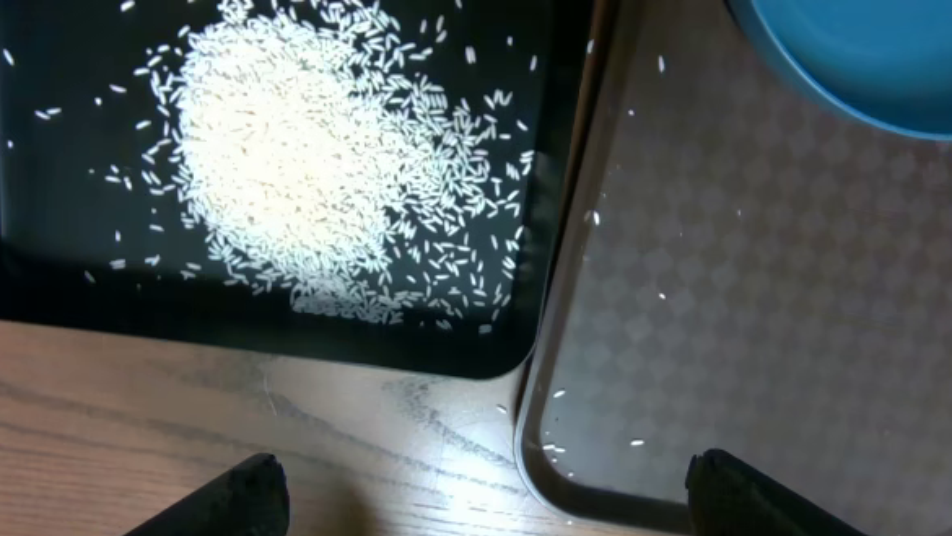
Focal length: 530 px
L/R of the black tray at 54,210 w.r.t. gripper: left
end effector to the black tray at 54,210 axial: 17 centimeters
